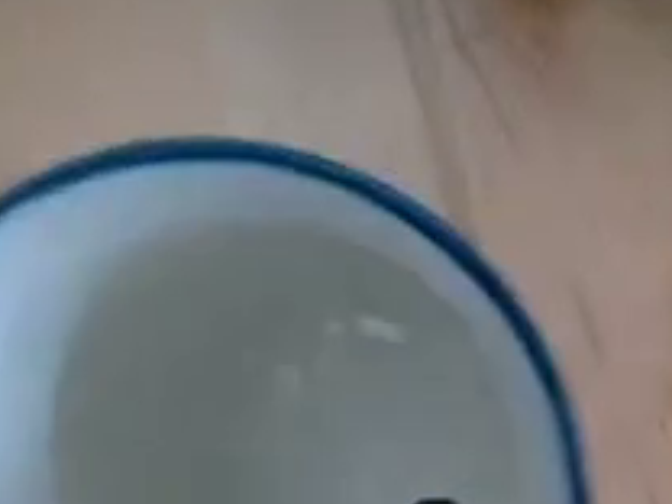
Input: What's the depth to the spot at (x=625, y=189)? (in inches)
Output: approx. 8.3 inches
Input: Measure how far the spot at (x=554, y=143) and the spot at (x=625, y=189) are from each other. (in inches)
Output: approx. 0.7 inches
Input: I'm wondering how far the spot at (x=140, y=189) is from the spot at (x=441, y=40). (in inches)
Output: approx. 4.5 inches
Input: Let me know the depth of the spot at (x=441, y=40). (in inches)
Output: approx. 8.6 inches
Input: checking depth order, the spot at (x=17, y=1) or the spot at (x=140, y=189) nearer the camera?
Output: the spot at (x=140, y=189)
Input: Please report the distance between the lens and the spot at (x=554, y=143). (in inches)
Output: approx. 8.4 inches
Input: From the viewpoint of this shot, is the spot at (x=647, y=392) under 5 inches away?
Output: no
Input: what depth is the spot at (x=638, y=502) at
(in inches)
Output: approx. 8.1 inches
